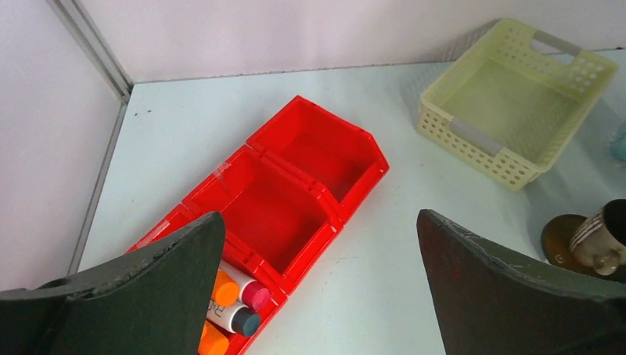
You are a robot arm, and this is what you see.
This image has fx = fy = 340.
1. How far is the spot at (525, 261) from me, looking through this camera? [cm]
~8.6 cm.
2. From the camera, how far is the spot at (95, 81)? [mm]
~633 mm.
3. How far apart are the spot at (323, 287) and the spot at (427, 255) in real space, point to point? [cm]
~34.3 cm.
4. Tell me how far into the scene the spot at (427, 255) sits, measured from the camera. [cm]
~13.5 cm.
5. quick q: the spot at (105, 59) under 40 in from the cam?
Yes.
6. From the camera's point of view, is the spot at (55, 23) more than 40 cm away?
Yes.
